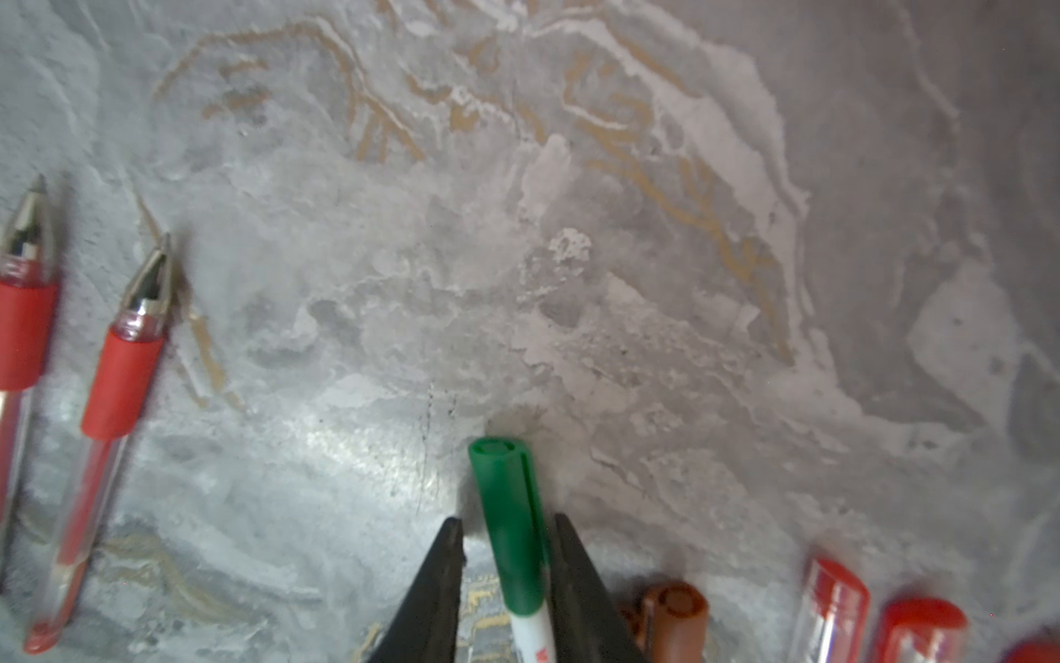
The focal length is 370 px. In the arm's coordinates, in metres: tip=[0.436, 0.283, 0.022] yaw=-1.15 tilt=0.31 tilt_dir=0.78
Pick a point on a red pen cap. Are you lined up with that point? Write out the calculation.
Red pen cap: pixel (922, 633)
Where the gripper would land: (500, 536)
Error right in the image ~ 0.103 m
Error up in the image ~ -0.018 m
Image right, in the arm's axes = (cos(yaw), sin(yaw)) = (cos(-1.15), sin(-1.15)) = (0.408, -0.913)
Image up, in the arm's axes = (-sin(yaw), cos(yaw)) = (0.913, 0.408)
Move = error right * image right + error up * image up = 0.103 * (0.408, -0.913) + (-0.018) * (0.913, 0.408) = (0.026, -0.101) m
New position = tip + move = (0.436, 0.283) + (0.026, -0.101) = (0.462, 0.182) m
Length of the move = sqrt(0.026**2 + (-0.101)**2) = 0.104 m
Lined up (within 0.02 m)? 0.104 >= 0.02, so no
